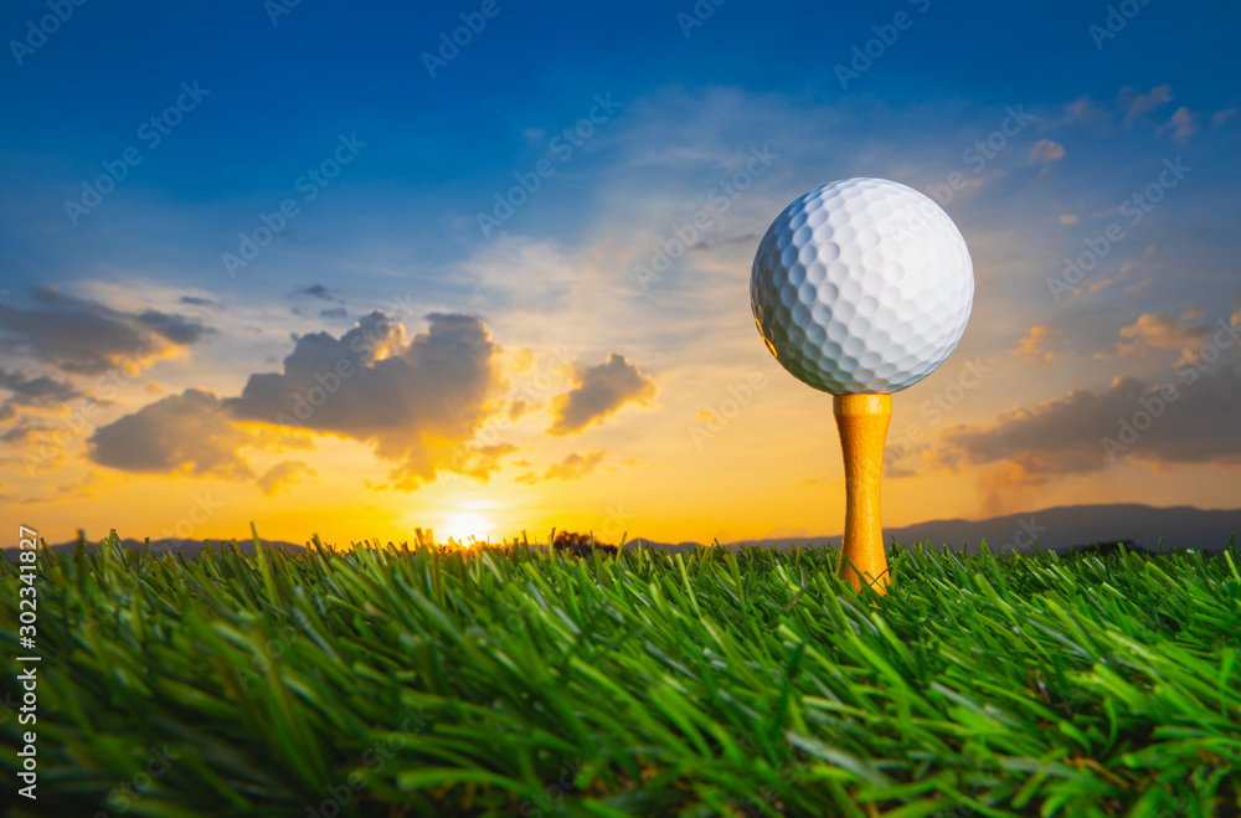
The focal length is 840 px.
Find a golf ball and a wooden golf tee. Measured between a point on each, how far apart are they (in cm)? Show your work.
Golf ball: pixel (861, 286), depth ~ 15.9 cm
Wooden golf tee: pixel (864, 484), depth ~ 15.8 cm
Offset in the image plane ~ 3.8 cm
Depth offset = 15.9 - 15.8 = 0.1 cm
Total distance = sqrt(offset in the image plane**2 + depth offset**2) = sqrt(3.8**2 + 0.1**2) = 3.8 cm
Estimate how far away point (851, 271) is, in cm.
15.9
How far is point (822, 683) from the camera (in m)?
0.094
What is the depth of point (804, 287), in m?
0.164
